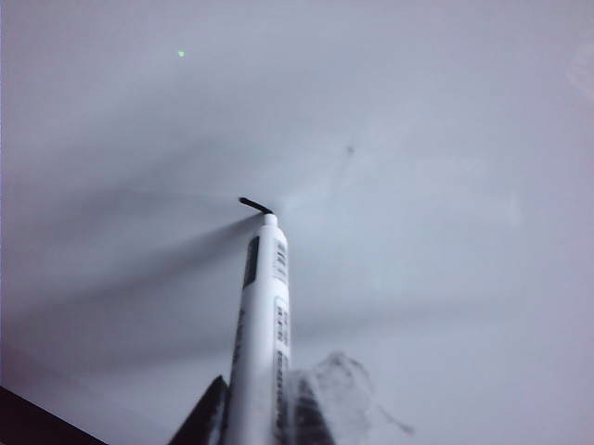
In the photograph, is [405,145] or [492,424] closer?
[405,145]

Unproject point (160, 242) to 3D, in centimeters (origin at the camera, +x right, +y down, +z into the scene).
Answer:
(-7.0, 1.0, 20.8)

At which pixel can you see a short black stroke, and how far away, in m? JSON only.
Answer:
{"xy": [252, 203], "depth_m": 0.180}

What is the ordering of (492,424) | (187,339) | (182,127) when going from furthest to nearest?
1. (187,339)
2. (492,424)
3. (182,127)

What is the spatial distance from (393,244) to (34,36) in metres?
0.170

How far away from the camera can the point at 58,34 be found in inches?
6.69

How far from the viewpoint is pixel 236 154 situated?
6.71 inches

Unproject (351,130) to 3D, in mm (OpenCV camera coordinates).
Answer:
(17, -32, 150)

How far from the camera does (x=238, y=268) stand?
0.659 ft

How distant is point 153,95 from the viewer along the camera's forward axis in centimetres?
16.9

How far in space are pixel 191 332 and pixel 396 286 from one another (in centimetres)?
12.1

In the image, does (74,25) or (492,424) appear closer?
(74,25)

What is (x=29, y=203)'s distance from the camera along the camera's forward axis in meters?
0.222

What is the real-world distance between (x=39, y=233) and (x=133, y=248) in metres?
0.060

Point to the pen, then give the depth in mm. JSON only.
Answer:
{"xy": [262, 324], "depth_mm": 113}

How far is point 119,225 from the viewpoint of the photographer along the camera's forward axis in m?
0.210

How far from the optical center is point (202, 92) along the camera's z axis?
162 mm

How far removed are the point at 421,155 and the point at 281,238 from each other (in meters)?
0.058

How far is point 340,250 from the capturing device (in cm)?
17.8
